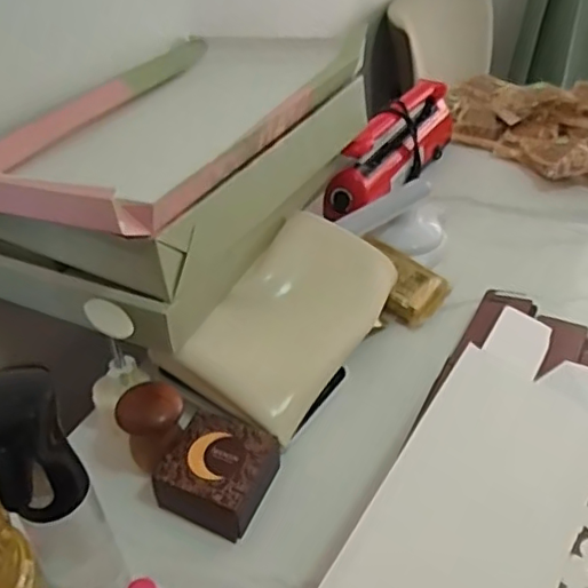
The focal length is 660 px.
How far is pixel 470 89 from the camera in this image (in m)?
1.21

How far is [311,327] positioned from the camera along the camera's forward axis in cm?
68.6

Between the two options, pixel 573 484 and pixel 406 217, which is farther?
pixel 406 217

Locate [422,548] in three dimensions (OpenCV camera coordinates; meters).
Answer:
(0.101, 0.200, 0.527)

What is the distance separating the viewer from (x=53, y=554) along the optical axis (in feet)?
1.58

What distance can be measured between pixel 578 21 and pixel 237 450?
5.119 feet

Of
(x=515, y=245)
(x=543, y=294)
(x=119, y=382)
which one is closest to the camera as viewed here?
(x=119, y=382)

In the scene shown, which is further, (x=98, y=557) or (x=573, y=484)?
(x=573, y=484)

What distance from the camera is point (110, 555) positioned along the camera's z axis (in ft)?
1.70

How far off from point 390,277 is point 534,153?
444 mm

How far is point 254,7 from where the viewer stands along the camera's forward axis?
113.2 centimetres

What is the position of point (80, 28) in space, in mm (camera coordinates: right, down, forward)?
(-270, -337, 826)

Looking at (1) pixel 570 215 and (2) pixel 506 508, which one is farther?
(1) pixel 570 215

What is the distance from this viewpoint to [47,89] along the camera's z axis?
0.82 meters

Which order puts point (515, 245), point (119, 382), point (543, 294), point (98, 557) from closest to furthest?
point (98, 557) < point (119, 382) < point (543, 294) < point (515, 245)

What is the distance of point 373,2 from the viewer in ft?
4.64

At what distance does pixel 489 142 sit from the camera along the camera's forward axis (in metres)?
1.09

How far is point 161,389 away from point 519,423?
1.095 feet

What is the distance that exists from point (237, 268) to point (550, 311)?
14.31 inches

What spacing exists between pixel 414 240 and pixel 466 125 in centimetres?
35.6

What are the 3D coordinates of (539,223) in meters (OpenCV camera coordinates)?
(0.334, -0.096, 0.930)

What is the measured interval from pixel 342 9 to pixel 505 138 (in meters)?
0.48

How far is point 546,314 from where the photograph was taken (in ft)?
2.54
